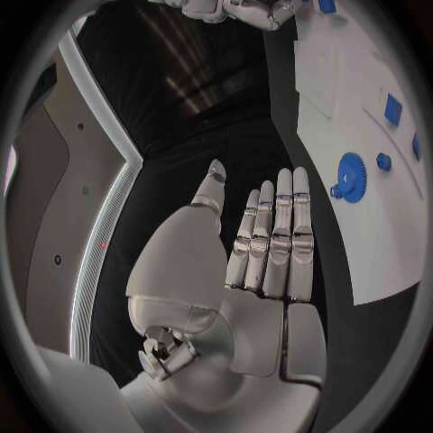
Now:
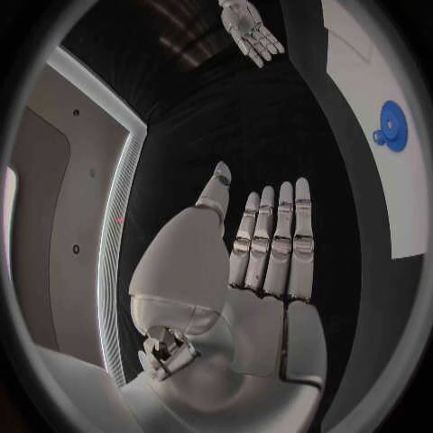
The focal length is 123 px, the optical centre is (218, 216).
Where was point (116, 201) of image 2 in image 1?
[103, 226]
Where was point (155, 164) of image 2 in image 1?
[145, 203]
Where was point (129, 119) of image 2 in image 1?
[128, 149]
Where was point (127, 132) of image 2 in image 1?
[124, 161]
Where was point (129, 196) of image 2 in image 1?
[116, 224]
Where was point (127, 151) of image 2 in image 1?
[121, 179]
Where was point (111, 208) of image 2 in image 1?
[97, 232]
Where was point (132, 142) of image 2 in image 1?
[127, 172]
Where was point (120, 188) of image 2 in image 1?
[109, 213]
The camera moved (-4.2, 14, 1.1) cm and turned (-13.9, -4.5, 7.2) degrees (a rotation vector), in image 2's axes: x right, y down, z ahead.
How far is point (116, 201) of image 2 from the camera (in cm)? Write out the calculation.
Match in image 1: (103, 226)
Lens distortion: too large to triangulate
Depth by eye ≈ 124.8 cm
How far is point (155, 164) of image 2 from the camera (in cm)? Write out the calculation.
Match in image 1: (145, 203)
Lens distortion: too large to triangulate
Depth by eye ≈ 117.9 cm
